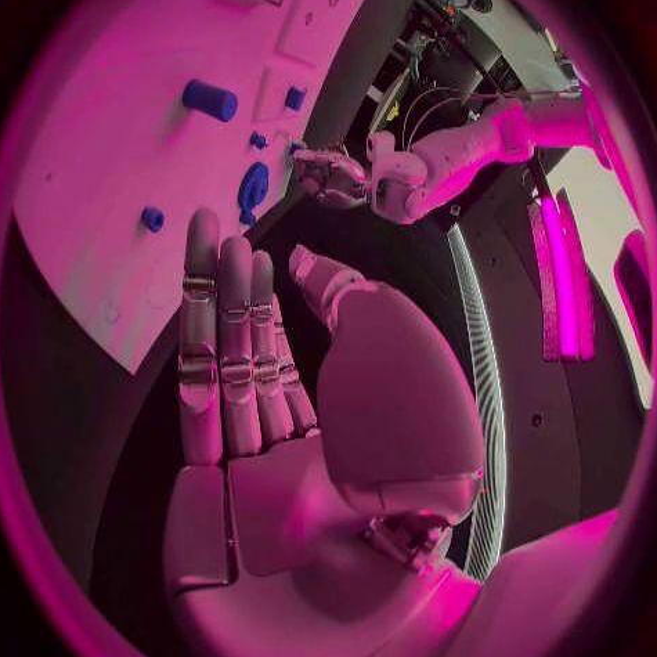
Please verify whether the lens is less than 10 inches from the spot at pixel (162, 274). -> Yes
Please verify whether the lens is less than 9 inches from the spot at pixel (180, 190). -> Yes
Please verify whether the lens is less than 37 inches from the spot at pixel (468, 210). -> No
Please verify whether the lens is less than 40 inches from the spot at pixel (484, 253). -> No
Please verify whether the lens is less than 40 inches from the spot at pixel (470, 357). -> No
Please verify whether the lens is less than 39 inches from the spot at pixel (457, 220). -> No
